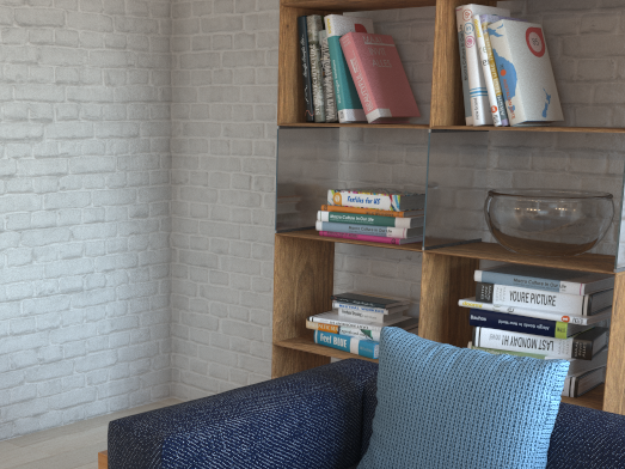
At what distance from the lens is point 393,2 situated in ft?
12.3

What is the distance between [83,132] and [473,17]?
181cm

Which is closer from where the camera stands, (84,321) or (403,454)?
(403,454)

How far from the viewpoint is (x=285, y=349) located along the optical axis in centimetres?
406

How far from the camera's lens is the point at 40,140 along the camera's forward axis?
14.1 feet

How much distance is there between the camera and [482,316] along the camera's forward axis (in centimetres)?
347

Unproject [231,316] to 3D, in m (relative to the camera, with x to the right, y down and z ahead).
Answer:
(-0.37, 0.37, 4.72)

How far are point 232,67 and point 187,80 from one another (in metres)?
0.29

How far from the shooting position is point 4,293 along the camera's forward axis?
4207mm

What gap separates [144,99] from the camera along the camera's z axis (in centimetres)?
472

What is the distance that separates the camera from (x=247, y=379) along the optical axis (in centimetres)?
469

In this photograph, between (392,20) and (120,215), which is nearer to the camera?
(392,20)

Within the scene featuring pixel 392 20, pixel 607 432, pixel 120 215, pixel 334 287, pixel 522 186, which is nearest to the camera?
pixel 607 432

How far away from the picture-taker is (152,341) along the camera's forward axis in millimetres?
4884

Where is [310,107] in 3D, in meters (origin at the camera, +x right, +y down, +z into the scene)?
(-0.01, -0.46, 3.92)

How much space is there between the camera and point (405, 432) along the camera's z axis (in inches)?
107

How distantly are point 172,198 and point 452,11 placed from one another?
72.8 inches

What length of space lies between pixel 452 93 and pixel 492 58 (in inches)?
7.7

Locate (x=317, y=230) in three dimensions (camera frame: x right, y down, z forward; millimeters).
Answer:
(15, -13, 4090)

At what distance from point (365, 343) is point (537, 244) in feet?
2.48

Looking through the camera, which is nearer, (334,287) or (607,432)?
(607,432)

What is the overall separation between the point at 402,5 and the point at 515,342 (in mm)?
1271

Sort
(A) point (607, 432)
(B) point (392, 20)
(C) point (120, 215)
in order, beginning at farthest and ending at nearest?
(C) point (120, 215), (B) point (392, 20), (A) point (607, 432)
